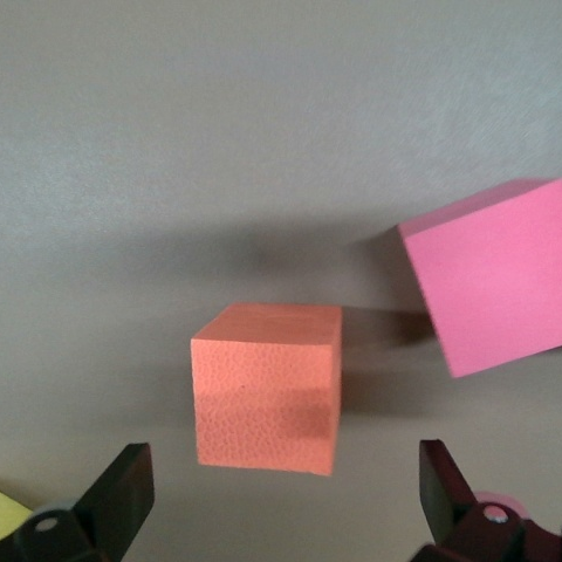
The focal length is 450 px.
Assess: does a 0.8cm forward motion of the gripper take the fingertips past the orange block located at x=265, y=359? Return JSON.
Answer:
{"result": false}
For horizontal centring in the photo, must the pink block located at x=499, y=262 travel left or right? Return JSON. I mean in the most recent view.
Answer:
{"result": "left"}
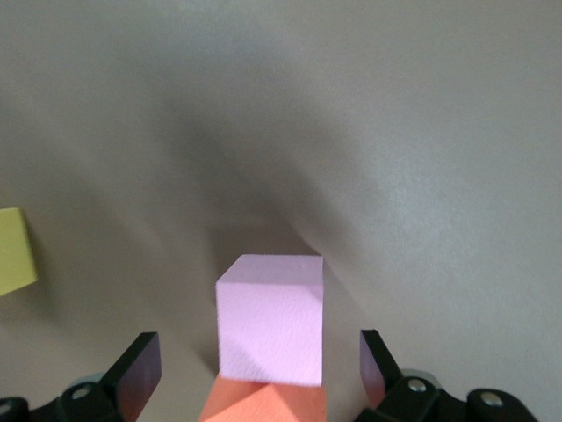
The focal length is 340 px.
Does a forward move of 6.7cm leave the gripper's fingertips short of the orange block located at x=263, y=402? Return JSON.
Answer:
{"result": false}
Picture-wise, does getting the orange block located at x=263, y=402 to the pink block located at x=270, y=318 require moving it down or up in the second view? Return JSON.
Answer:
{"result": "up"}
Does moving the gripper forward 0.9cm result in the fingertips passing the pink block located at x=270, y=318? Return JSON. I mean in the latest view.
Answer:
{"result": false}
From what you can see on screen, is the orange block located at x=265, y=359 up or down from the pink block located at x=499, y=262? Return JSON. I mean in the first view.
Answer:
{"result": "down"}
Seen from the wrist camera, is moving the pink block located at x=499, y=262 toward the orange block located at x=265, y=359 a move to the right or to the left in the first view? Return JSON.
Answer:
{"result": "left"}
